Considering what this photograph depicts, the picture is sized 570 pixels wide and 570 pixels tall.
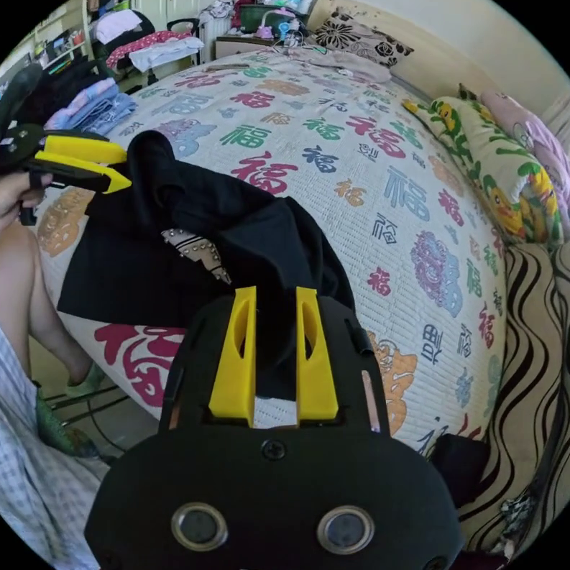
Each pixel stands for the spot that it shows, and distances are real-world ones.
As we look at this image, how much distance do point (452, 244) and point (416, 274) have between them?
0.216 meters

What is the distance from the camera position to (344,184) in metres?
0.398

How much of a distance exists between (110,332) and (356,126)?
0.805 metres

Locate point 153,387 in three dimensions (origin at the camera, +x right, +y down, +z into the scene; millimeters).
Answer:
(-191, 146, 232)

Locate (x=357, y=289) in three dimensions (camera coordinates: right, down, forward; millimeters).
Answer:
(121, 6, 324)

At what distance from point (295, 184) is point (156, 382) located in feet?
1.380

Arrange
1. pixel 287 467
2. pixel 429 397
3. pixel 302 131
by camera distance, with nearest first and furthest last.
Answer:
pixel 287 467, pixel 429 397, pixel 302 131

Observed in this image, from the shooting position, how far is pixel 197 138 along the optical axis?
385mm

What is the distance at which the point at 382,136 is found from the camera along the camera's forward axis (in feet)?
1.705

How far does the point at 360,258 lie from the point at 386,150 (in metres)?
0.421

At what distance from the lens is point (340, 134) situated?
46.8cm

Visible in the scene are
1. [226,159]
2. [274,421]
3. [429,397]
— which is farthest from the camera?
[226,159]

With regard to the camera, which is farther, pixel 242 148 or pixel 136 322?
pixel 242 148

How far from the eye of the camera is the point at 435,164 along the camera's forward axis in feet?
1.852

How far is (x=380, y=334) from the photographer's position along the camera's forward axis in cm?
30.9

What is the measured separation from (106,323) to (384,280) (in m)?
0.478

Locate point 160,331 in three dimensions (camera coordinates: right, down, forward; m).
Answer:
(-0.181, 0.065, 0.256)

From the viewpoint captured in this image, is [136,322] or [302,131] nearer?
[136,322]

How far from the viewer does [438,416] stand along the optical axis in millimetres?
287

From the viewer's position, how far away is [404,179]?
1.506 feet

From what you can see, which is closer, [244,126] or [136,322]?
[136,322]

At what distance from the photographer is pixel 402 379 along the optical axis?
292mm

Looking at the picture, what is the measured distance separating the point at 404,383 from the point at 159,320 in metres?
0.411
